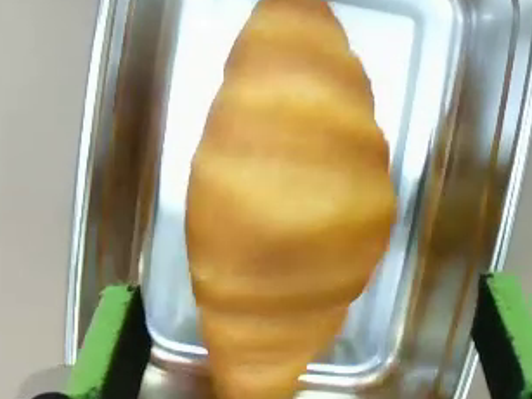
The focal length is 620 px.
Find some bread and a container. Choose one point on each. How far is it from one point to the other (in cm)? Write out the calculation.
Bread: pixel (288, 191), depth ≈ 17.2 cm
Container: pixel (120, 28), depth ≈ 17.2 cm
Offset in the image plane ≈ 6.6 cm
Depth offset = 17.2 - 17.2 = 0.0 cm
Total distance = √(offset in the image plane² + depth offset²) = √(6.6² + 0.0²) = 6.6 cm
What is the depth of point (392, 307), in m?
0.23
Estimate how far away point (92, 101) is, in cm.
16.9
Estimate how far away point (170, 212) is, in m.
0.23
